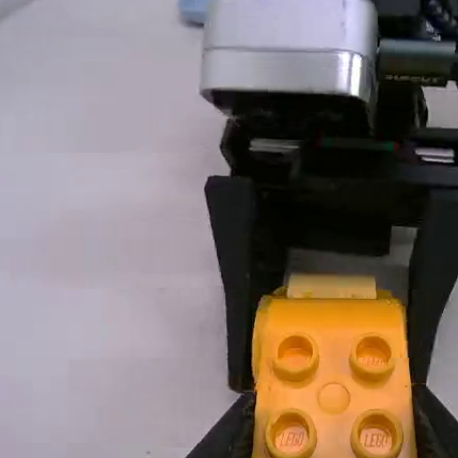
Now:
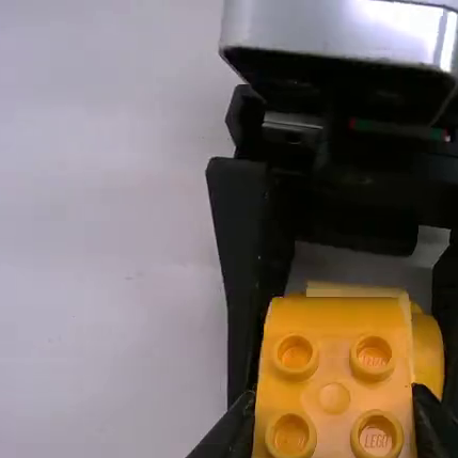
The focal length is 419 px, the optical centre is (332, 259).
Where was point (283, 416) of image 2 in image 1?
moved
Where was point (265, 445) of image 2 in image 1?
moved
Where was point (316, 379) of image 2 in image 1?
moved
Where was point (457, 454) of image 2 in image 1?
on the gripper
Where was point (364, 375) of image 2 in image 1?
moved
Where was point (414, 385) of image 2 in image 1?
on the gripper
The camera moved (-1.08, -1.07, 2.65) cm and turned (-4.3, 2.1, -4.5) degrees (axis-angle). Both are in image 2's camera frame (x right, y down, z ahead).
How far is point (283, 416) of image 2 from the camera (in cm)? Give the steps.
In image 1: it moved, so can't triangulate
Depth by eye ≈ 8.0 cm
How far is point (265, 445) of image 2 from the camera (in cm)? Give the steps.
In image 1: it moved, so can't triangulate
Depth by eye ≈ 8.0 cm
